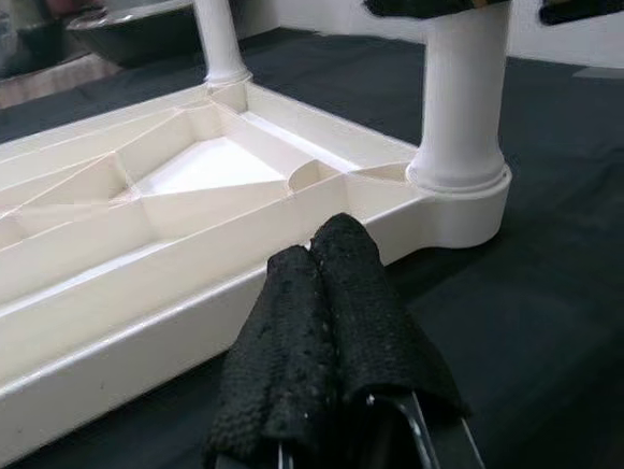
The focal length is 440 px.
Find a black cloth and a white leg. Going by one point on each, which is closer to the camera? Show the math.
Black cloth: at (522, 313), depth ≈ 21.7 cm
White leg: at (227, 68), depth ≈ 50.9 cm
Comparison: 21.7 < 50.9
Answer: black cloth
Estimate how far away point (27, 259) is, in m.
0.28
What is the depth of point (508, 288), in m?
0.23
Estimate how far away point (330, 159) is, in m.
0.38
